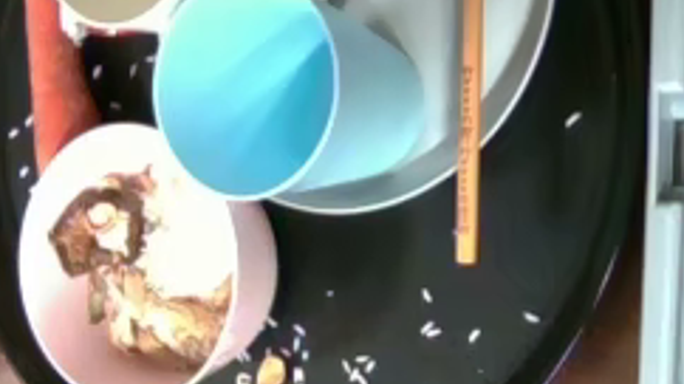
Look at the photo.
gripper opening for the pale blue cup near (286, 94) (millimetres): 95
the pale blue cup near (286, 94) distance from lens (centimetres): 35.9
